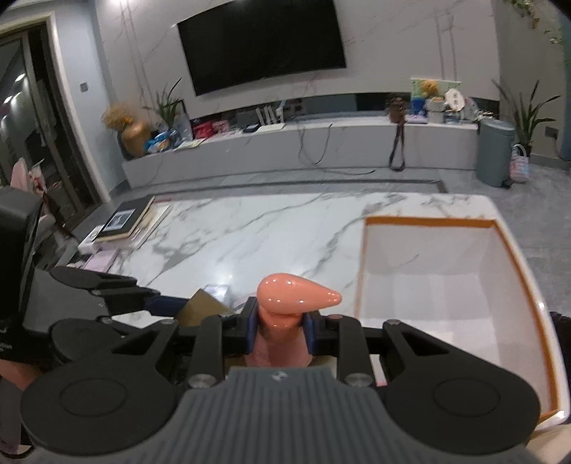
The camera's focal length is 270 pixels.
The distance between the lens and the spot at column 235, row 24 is 4.6 feet.
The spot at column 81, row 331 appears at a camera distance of 0.3 feet.
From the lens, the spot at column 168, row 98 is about 6.5 feet away.
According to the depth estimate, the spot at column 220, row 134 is 6.7 feet from the camera.
